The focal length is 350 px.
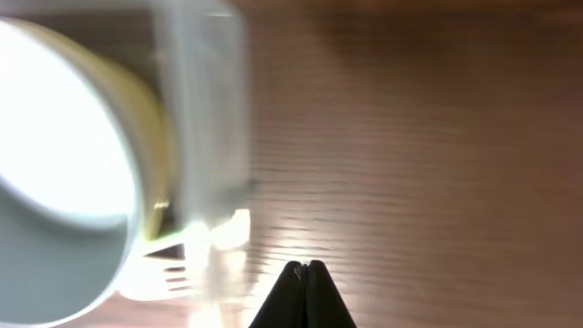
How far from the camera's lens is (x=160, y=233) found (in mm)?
202

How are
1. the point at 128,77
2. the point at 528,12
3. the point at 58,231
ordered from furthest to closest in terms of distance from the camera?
the point at 58,231, the point at 128,77, the point at 528,12

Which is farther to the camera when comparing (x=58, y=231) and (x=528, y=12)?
(x=58, y=231)

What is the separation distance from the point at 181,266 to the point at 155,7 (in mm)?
141

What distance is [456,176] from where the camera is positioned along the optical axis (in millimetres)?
174

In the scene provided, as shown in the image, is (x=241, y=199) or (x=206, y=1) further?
(x=241, y=199)

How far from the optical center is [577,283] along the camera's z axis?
0.179 m

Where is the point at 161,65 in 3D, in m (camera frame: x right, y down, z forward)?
(-0.065, -0.050, 0.178)

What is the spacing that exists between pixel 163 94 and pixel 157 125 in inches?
0.64

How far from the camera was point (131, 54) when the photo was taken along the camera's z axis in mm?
179

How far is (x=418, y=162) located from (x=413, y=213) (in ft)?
0.090

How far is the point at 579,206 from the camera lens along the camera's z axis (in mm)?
170

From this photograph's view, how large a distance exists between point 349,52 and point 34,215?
193 millimetres

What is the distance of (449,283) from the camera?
0.189 metres

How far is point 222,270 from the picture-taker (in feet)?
0.668

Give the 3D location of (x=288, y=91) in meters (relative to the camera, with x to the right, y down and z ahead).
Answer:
(-0.001, -0.036, 0.174)

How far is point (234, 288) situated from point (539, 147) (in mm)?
178

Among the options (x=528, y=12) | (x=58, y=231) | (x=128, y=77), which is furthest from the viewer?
(x=58, y=231)

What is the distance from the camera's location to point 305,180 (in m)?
0.184

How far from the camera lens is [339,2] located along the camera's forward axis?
6.34 inches

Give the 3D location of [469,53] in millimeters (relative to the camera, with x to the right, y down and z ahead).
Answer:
(83, -51, 159)

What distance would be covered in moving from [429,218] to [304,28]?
11.5 cm

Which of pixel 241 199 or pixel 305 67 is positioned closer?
pixel 305 67
